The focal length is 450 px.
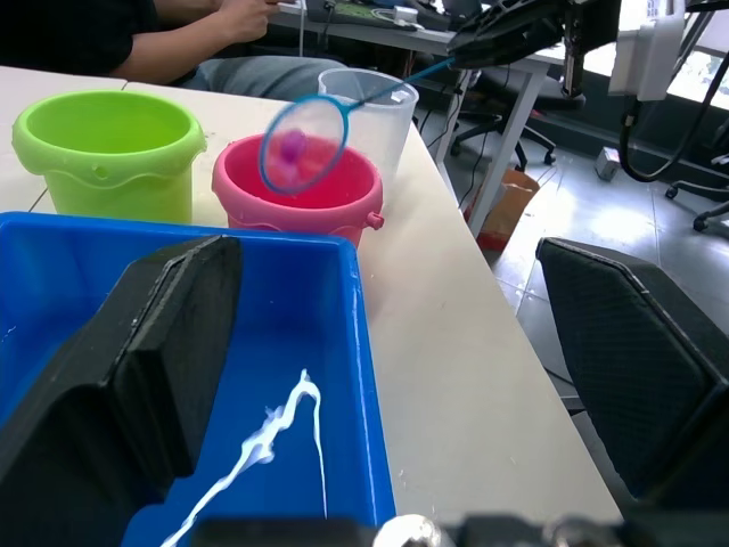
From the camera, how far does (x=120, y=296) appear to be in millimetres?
64

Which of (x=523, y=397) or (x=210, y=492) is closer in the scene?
(x=210, y=492)

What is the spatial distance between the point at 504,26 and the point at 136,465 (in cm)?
32.0

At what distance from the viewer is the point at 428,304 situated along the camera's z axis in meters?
0.357

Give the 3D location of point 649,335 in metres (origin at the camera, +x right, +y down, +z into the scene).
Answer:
(0.042, 0.009, 0.064)

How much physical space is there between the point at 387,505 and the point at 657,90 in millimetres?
266

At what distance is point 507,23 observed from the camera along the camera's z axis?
0.287 meters

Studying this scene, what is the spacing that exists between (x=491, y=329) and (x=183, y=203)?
9.94 inches

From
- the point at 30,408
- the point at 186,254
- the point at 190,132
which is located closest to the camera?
the point at 30,408

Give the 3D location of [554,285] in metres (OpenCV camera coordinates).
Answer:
(0.041, 0.003, 0.094)

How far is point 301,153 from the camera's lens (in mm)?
316

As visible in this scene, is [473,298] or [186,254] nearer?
[186,254]

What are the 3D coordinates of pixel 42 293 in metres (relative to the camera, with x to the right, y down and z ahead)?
(-0.188, 0.012, 0.255)

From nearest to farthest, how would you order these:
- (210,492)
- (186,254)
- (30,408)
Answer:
(30,408)
(186,254)
(210,492)

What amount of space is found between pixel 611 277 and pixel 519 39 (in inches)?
10.72

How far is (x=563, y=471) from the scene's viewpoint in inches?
10.42

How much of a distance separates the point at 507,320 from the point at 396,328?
0.096 m

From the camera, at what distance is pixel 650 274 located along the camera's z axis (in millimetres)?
71

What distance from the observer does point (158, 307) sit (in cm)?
6.2

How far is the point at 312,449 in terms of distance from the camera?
22.9 centimetres

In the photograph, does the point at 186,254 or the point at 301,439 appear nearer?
the point at 186,254

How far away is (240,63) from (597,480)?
3.238 ft

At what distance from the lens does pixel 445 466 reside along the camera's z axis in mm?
251
